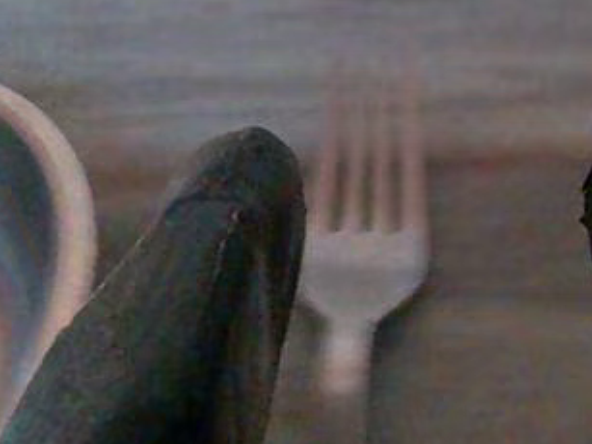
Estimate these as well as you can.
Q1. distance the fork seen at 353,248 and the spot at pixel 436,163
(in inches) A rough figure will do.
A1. 1 in

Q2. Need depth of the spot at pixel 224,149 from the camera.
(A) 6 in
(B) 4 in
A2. (B)

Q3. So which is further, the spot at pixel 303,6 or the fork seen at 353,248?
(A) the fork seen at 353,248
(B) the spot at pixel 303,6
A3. (B)

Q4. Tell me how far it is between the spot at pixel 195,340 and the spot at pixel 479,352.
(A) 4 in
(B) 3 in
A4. (B)

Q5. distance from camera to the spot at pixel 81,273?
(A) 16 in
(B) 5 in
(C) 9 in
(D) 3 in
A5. (B)

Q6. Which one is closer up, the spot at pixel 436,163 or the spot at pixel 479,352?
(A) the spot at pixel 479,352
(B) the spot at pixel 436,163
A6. (A)

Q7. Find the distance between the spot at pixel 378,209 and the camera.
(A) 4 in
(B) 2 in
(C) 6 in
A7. (C)

